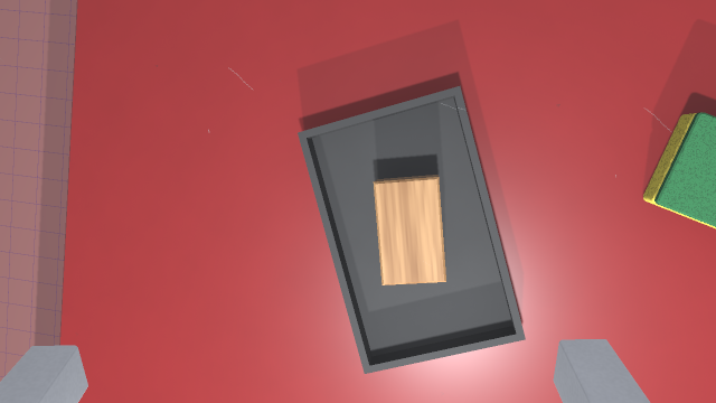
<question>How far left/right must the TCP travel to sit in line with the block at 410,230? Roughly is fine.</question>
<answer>Right by 4 cm</answer>
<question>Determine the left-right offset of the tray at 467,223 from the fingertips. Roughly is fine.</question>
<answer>Right by 8 cm</answer>
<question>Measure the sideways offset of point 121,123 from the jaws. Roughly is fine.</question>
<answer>Left by 16 cm</answer>
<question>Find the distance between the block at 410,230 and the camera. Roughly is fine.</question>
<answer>34 cm</answer>
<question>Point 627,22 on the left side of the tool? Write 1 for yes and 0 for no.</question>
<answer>0</answer>
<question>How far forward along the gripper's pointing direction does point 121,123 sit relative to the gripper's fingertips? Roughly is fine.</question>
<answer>29 cm</answer>
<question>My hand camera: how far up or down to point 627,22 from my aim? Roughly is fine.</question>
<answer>Up by 3 cm</answer>
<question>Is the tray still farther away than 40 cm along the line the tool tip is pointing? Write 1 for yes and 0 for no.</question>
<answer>0</answer>
